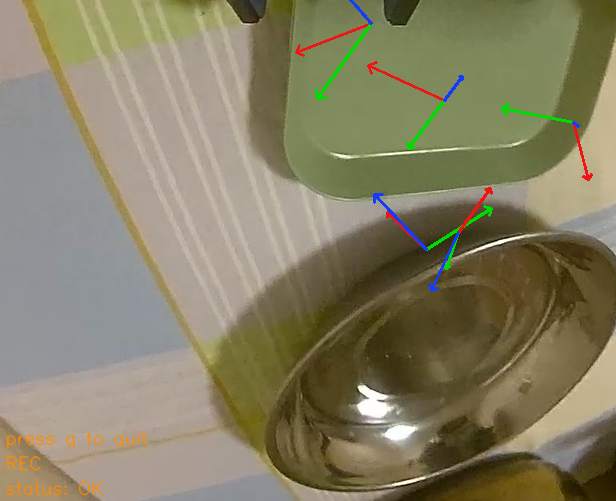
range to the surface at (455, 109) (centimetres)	22.1
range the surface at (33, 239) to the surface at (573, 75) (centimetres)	23.2
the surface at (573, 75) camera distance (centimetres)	22.2
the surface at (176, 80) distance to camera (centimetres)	18.6
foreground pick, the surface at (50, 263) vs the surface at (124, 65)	surface at (124, 65)
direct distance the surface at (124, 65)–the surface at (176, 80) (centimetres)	1.8
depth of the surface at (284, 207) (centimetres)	23.3
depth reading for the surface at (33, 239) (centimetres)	21.1
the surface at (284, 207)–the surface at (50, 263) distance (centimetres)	9.9
